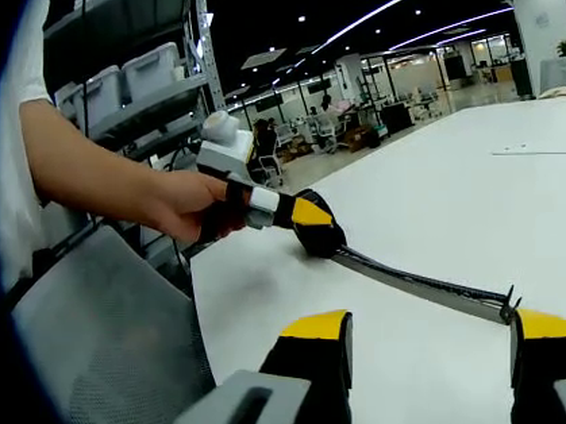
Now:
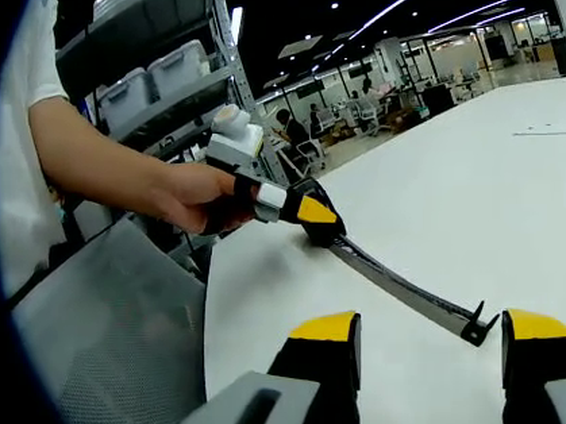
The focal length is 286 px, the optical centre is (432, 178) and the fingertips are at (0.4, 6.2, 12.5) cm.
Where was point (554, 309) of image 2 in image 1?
[559, 310]
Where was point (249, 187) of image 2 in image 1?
[240, 192]
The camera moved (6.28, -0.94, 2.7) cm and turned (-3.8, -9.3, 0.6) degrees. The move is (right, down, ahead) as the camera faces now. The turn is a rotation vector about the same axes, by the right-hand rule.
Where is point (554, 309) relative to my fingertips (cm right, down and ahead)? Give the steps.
Same point in image 1: (559, 310)
Lens distortion: too large to triangulate
Depth ≈ 15.8 cm
Right of the camera ≈ 7.9 cm
Down from the camera ≈ 8.4 cm
Offset = (right, down, depth) − fingertips = (7.9, 8.4, 15.8) − (0.4, 6.2, 12.5) = (7.5, 2.2, 3.3) cm
If I closed now, would that point be between the fingertips? no
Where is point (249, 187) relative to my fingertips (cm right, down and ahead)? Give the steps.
Same point in image 1: (240, 192)
Lens distortion: too large to triangulate
Depth ≈ 27.9 cm
Right of the camera ≈ -21.0 cm
Down from the camera ≈ 0.9 cm
Offset = (right, down, depth) − fingertips = (-21.0, 0.9, 27.9) − (0.4, 6.2, 12.5) = (-21.4, -5.3, 15.4) cm
If I closed now, would that point be between the fingertips? no
